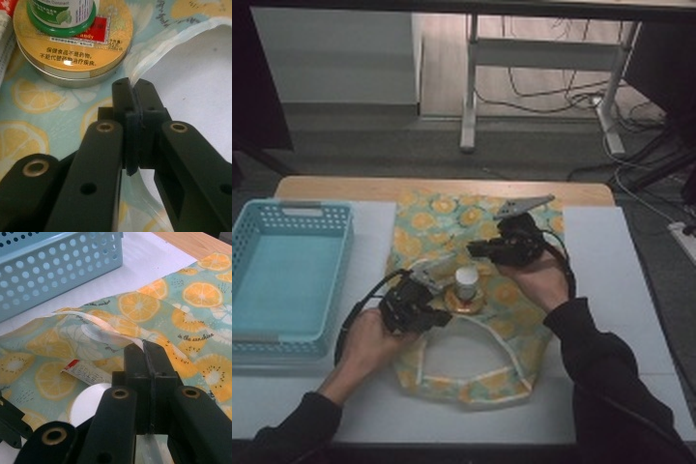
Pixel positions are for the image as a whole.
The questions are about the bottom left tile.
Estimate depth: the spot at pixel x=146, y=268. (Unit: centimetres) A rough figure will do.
34 cm from the camera.
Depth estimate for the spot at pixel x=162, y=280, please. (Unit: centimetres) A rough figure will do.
Around 29 cm.
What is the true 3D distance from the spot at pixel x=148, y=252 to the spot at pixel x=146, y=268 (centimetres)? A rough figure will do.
Best guess: 4 cm.
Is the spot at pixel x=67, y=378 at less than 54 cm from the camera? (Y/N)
Y
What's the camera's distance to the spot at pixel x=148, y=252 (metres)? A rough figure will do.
Close to 0.36 m.
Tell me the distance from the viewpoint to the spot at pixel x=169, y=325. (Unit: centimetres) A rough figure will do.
Depth: 23 cm.
